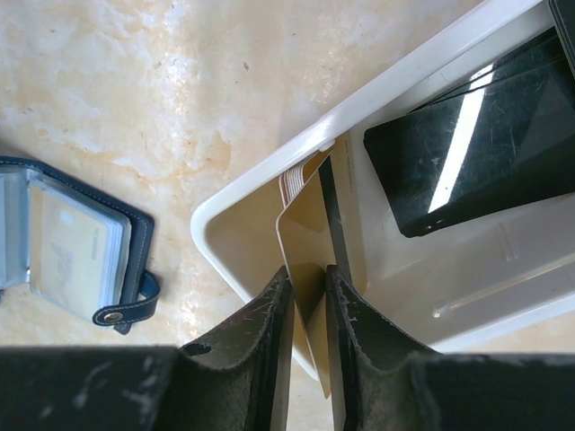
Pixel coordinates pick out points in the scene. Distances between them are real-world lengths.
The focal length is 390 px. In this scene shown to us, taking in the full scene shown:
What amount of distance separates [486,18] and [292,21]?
9.1 cm

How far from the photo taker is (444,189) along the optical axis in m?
0.171

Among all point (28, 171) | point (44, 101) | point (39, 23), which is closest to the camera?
point (39, 23)

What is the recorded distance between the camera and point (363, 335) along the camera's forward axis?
80 mm

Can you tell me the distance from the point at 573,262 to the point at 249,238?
0.413ft

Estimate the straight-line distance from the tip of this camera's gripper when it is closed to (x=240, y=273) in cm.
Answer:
3.4

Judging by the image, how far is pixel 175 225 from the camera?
233 millimetres

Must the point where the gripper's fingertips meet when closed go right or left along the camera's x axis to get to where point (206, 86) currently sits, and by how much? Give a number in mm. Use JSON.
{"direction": "left", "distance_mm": 47}

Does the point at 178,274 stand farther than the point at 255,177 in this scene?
Yes

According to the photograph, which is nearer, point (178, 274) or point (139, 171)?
point (139, 171)

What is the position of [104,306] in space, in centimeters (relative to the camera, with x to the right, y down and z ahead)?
(-11.7, 5.9, 25.8)

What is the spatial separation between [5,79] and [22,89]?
0.033ft

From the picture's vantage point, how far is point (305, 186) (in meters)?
0.135

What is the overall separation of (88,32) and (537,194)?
22.1cm

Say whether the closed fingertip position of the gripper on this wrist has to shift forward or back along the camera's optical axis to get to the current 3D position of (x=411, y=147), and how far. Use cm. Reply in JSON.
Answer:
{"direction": "forward", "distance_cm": 1.9}

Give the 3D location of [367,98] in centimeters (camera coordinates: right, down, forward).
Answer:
(2.3, -3.4, 11.1)

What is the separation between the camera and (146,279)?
0.256 m

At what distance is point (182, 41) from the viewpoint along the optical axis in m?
0.183

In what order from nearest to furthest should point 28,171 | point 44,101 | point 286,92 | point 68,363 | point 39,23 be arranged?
point 68,363
point 286,92
point 39,23
point 44,101
point 28,171

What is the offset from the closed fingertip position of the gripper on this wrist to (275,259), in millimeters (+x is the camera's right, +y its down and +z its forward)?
(-14, -1, 32)

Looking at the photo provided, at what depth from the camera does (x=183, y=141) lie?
0.677 feet

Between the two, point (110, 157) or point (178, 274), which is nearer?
point (110, 157)

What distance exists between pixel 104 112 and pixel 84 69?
22 mm

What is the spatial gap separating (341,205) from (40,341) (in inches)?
11.79

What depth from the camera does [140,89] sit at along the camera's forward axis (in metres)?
0.200

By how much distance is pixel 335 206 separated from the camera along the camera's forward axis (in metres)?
0.161

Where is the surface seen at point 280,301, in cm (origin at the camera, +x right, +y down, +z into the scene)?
(-0.2, 2.3, 10.4)
